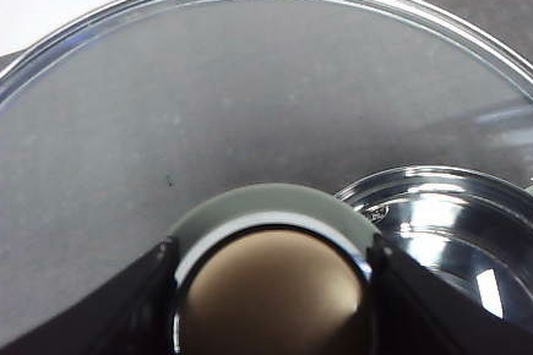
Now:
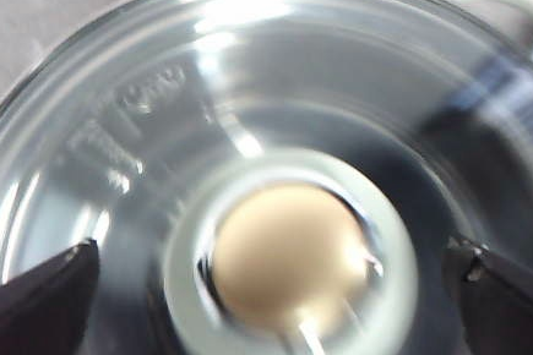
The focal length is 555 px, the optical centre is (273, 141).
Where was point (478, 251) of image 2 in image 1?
on the gripper
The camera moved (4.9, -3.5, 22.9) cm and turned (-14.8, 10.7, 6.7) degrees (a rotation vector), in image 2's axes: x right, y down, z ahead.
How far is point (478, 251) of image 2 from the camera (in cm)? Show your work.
In image 1: it moves with the camera, so can't triangulate
Estimated depth ≈ 11.8 cm
